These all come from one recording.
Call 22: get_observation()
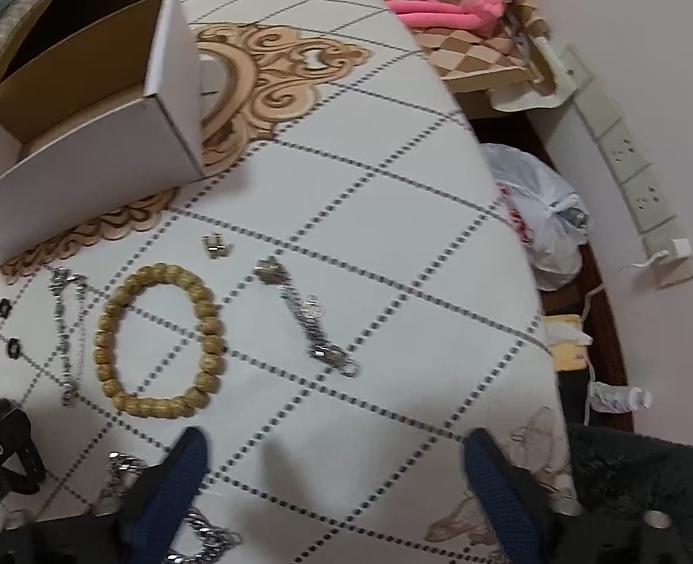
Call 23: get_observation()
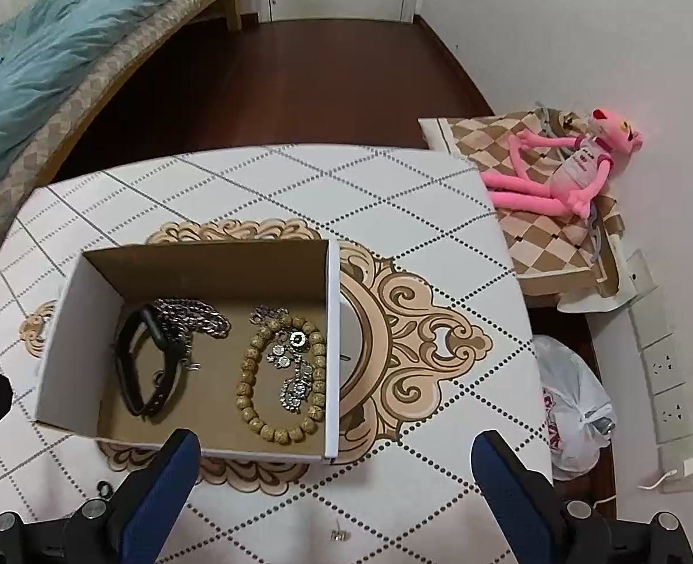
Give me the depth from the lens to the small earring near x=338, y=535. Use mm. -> about 179 mm
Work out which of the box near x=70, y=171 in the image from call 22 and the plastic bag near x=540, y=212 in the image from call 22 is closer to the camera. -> the box
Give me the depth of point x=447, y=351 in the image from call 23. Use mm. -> about 247 mm
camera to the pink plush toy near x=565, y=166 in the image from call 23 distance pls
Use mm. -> about 596 mm
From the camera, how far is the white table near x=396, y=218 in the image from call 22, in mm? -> about 180 mm
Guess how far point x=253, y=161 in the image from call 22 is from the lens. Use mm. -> about 188 mm
